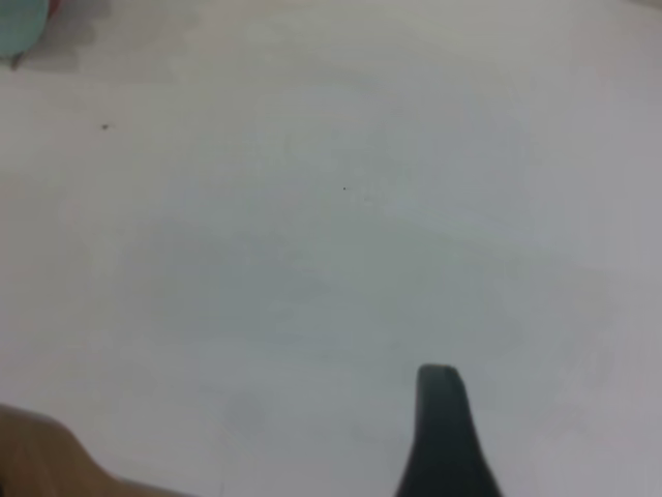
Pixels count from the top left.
Tell me the distance between the camera and point (407, 424).

43.4 centimetres.

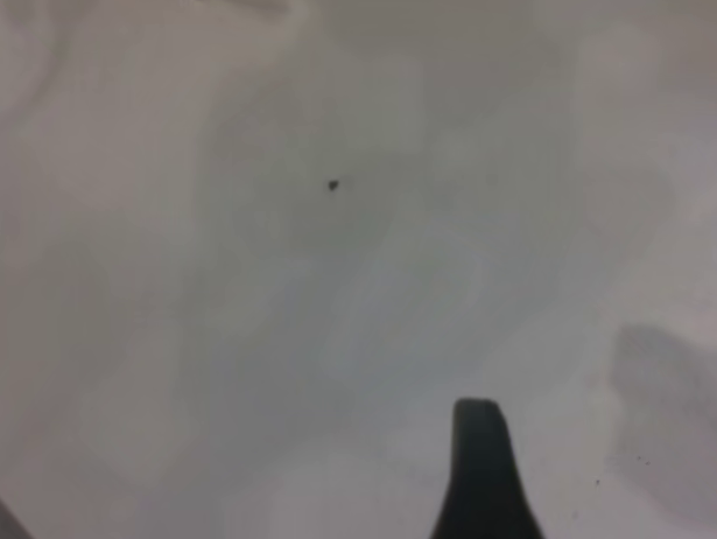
Tell me the distance between the camera and point (177, 375).

32.1 centimetres.

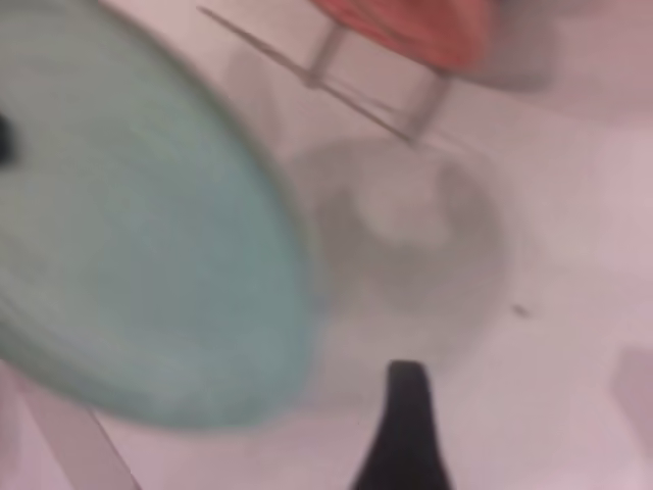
Tell me the distance between the camera and point (442, 222).

30.9 centimetres.

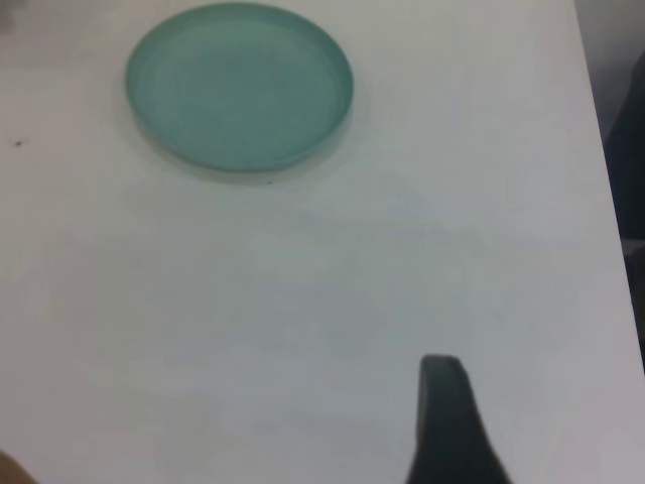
Tell me the distance between the camera and point (289, 210).

51.6 centimetres.

